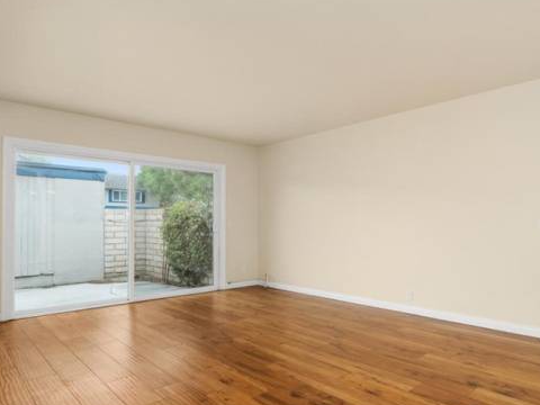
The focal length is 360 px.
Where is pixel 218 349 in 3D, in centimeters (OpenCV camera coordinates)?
(-43, 133, 332)

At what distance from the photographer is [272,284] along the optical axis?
660 cm

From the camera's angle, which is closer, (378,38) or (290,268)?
(378,38)

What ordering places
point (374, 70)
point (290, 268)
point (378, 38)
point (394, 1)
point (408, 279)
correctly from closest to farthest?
point (394, 1) < point (378, 38) < point (374, 70) < point (408, 279) < point (290, 268)

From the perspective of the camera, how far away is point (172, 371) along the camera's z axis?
285 centimetres

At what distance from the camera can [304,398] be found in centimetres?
224

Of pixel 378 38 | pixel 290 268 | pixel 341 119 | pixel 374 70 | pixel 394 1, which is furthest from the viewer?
pixel 290 268

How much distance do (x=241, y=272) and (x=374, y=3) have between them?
5.16 meters

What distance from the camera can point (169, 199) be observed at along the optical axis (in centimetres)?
609

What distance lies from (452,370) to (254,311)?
9.04 ft

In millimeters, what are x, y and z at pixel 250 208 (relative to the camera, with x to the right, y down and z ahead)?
(-301, 135, 6959)

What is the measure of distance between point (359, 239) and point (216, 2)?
3.44 m

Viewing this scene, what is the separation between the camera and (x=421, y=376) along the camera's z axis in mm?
2436

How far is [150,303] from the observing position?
218 inches

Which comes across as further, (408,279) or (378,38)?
(408,279)

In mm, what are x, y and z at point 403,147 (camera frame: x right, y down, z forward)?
(1746, -705, 4539)

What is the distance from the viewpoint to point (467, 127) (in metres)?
3.83

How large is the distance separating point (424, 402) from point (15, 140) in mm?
5233

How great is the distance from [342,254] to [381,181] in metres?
1.27

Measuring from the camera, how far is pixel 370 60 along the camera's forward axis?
3.25 meters

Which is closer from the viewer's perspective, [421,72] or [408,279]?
[421,72]

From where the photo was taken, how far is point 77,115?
5358 mm

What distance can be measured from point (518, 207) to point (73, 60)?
174 inches
